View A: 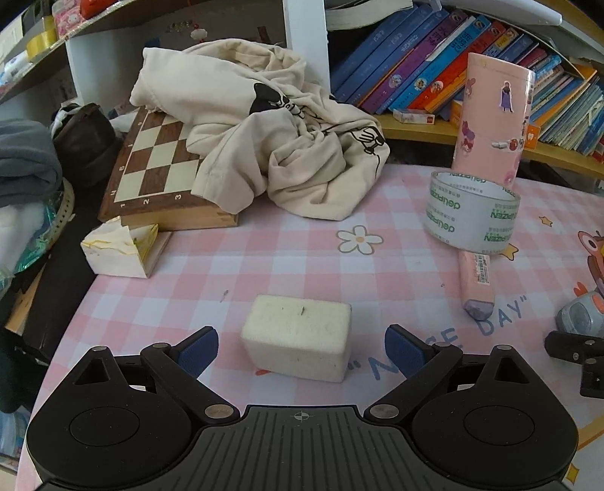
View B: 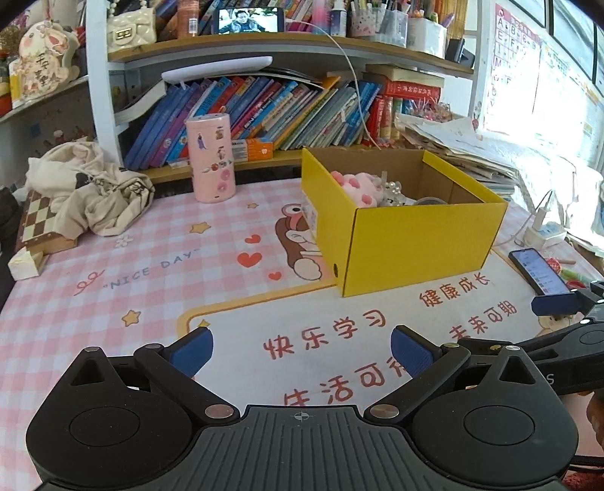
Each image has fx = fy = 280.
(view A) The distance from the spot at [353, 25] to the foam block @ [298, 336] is 0.353 m.
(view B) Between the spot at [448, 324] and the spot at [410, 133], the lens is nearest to the spot at [448, 324].
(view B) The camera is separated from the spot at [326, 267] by 0.378 m.
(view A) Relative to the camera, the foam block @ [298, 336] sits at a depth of 0.130 m.
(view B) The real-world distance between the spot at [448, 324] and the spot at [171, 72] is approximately 0.605 m.
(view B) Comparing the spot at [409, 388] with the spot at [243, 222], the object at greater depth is the spot at [243, 222].
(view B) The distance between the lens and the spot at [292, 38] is 0.445 m.
